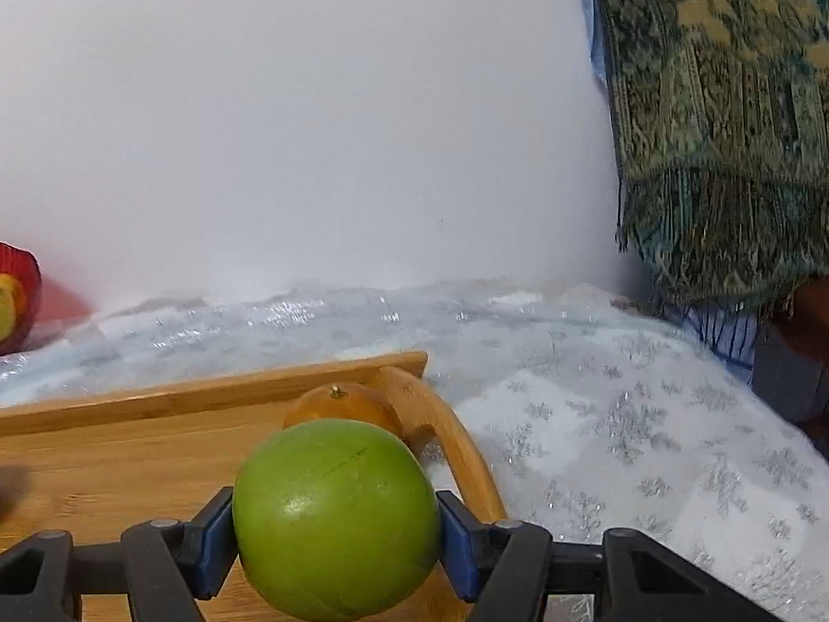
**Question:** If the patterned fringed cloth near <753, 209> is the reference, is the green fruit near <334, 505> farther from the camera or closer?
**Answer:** closer

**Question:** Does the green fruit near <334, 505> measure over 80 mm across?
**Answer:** no

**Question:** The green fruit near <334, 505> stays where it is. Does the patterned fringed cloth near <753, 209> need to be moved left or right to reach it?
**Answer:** left

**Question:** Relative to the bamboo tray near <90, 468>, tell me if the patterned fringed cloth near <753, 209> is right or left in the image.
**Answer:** right

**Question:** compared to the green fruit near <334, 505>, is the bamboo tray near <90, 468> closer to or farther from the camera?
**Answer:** farther

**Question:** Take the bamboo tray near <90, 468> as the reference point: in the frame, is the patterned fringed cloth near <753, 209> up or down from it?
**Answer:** up

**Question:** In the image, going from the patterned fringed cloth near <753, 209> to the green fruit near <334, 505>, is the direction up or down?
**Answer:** down

